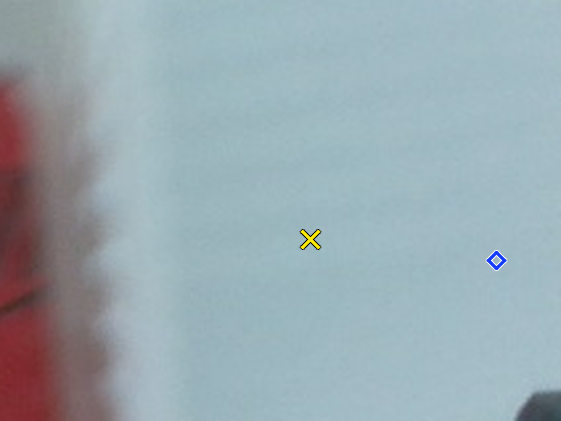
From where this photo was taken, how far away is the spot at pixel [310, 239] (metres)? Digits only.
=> 0.344
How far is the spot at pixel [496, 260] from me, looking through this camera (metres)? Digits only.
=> 0.349
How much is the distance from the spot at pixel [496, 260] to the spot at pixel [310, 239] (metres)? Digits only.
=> 0.052
